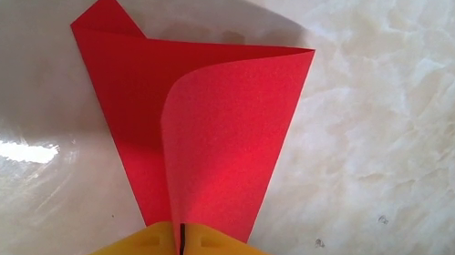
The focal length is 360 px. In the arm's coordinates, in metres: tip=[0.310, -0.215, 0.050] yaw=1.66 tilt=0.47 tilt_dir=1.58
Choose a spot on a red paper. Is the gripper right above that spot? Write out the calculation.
Red paper: pixel (199, 113)
Where the gripper would land: (136, 171)
Offset right in the image: about 0.021 m
Offset up in the image: about 0.019 m
Image right, in the arm's axes = (cos(yaw), sin(yaw)) = (cos(1.66), sin(1.66)) = (-0.089, 0.996)
Image up, in the arm's axes = (-sin(yaw), cos(yaw)) = (-0.996, -0.089)
Move = offset right * image right + offset up * image up = 0.021 * (-0.089, 0.996) + 0.019 * (-0.996, -0.089) = (-0.021, 0.019) m
Goal = tip + move = (0.310, -0.215) + (-0.021, 0.019) = (0.289, -0.196) m
Distance to move = sqrt((-0.021)^2 + 0.019^2) = 0.028 m
Lined up (within 0.02 m)? 0.028 >= 0.02, so no
